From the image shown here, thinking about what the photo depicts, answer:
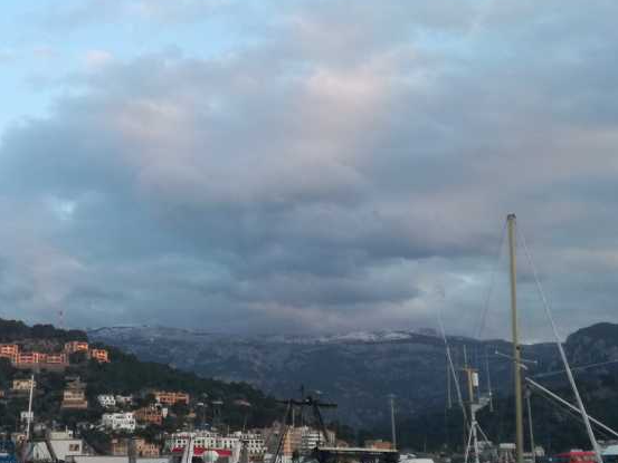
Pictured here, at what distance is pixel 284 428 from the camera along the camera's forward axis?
183 ft

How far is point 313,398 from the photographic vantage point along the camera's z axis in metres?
58.0

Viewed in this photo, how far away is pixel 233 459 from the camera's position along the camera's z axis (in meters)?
61.3

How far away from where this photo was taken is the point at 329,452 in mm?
53213

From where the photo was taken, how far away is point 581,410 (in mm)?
44269

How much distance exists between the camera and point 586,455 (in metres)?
80.0

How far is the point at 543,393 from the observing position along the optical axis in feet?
158

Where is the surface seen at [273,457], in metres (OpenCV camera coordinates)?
(-2.02, 12.83, 54.39)

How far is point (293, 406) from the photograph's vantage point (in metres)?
58.3

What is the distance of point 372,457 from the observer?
185 feet
